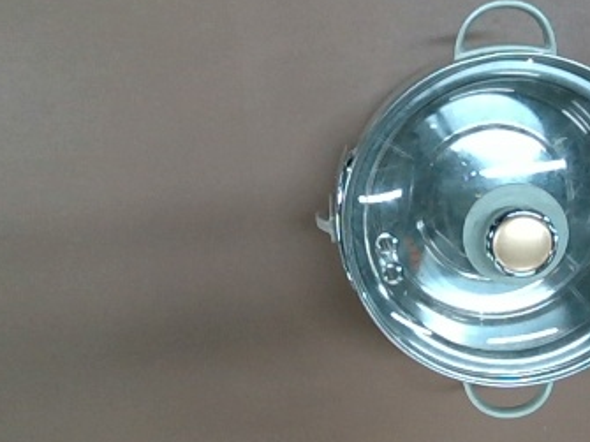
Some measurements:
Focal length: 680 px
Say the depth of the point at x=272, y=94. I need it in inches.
23.9 inches.
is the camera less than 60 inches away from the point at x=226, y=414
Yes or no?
Yes.
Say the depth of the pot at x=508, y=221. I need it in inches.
16.6 inches.
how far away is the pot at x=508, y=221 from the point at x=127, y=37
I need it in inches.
14.8 inches.
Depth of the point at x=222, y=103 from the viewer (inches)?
24.3 inches.
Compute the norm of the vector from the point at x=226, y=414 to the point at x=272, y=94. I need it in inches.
12.1 inches.
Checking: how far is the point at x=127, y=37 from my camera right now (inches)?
24.4 inches.
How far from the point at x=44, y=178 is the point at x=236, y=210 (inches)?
6.9 inches.
